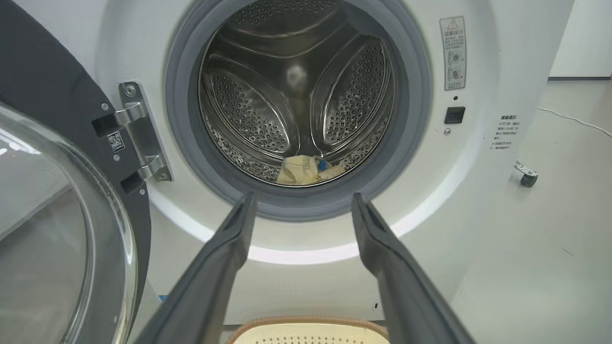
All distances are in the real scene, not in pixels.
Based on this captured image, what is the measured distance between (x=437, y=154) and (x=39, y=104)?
1.425 feet

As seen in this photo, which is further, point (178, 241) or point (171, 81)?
point (178, 241)

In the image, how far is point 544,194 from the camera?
3.032 ft

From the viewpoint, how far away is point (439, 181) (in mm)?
368

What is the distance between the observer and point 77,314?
23.1 cm

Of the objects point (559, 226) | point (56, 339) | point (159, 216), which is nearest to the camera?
point (56, 339)

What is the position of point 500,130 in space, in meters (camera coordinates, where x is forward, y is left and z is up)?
(0.312, -0.249, 0.053)

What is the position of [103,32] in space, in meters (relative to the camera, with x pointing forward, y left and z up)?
(0.232, 0.201, 0.139)

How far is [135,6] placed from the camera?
228 millimetres

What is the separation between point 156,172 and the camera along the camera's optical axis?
34.7 cm

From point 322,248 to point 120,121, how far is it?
0.347 metres

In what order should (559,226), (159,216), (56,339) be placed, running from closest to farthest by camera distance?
(56,339), (159,216), (559,226)

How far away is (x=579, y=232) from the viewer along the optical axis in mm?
764

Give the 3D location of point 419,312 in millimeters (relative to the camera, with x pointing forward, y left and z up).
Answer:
(62, -28, -35)

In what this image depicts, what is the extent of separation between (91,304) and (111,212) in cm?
11.1

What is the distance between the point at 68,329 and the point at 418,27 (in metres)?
0.467

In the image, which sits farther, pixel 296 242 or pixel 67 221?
pixel 296 242

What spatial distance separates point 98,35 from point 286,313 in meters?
0.539

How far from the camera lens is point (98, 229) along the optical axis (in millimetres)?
220

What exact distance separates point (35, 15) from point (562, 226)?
4.222 ft

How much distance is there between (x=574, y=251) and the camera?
27.91 inches

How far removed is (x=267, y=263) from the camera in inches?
17.02
